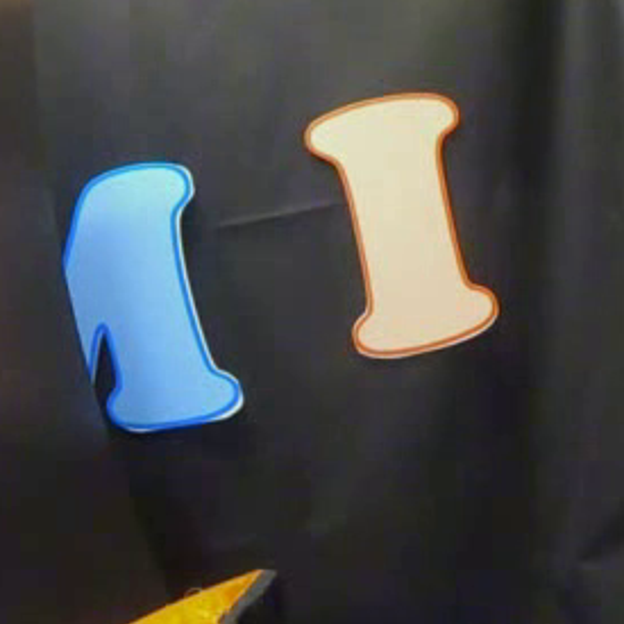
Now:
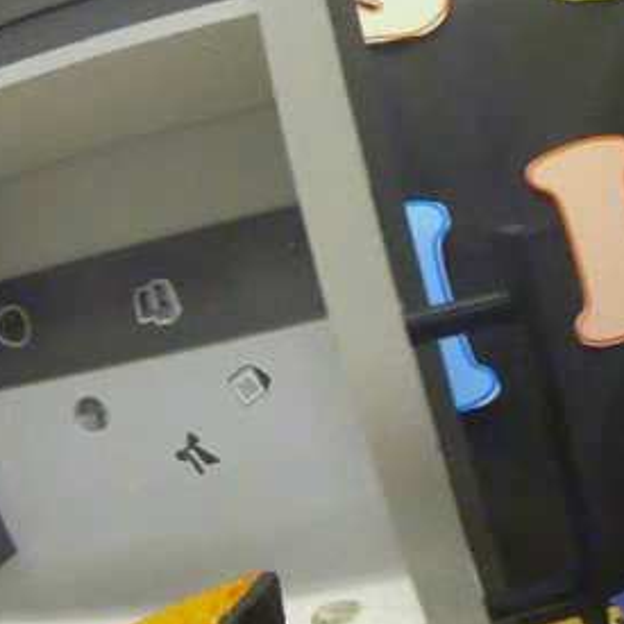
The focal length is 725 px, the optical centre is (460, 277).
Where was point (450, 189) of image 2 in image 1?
[201, 150]
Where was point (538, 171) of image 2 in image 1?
[321, 132]
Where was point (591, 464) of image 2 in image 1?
[365, 497]
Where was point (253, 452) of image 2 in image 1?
out of view
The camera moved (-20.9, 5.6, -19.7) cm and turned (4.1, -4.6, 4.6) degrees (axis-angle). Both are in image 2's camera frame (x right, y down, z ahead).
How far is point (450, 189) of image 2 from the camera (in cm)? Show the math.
Match in image 1: (201, 150)
Lens distortion: too large to triangulate
Depth by eye ≈ 97.0 cm
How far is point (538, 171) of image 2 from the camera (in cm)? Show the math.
Match in image 1: (321, 132)
Lens distortion: too large to triangulate
Depth by eye ≈ 99.6 cm
